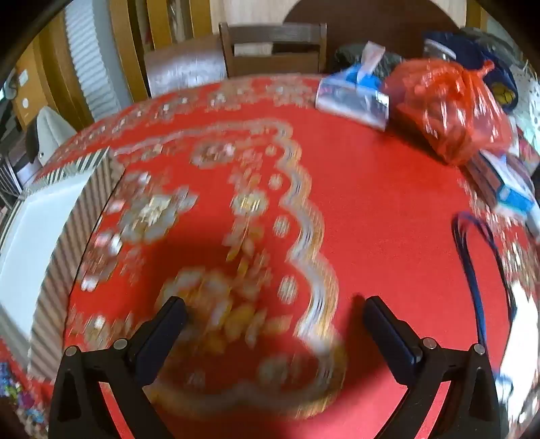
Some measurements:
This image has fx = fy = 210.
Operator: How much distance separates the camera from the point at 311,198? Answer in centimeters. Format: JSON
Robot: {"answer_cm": 14.7}
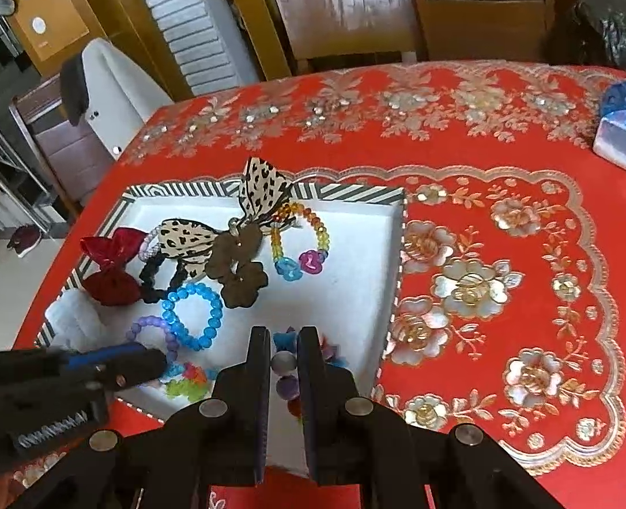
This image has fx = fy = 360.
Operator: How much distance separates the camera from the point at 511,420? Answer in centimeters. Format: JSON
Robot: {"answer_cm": 19.4}
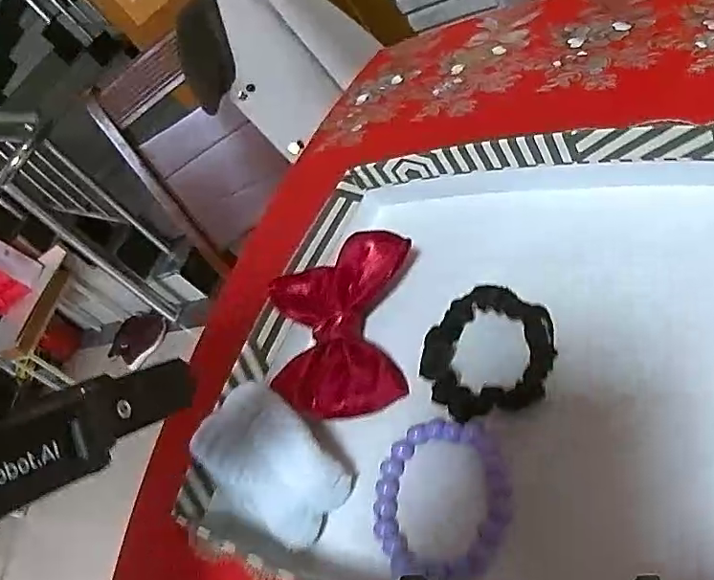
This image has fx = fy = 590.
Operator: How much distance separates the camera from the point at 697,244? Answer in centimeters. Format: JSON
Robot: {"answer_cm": 22.2}
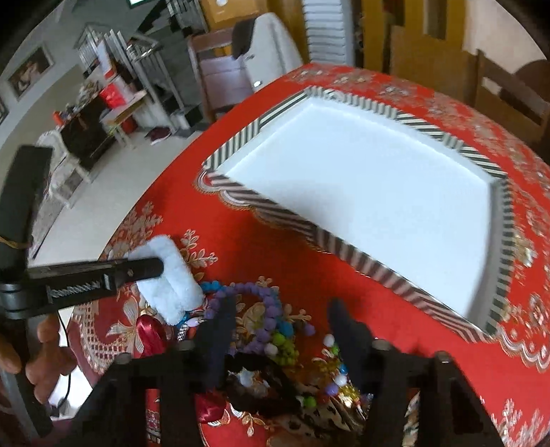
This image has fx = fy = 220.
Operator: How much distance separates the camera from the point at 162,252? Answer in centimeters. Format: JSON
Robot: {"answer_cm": 17.9}
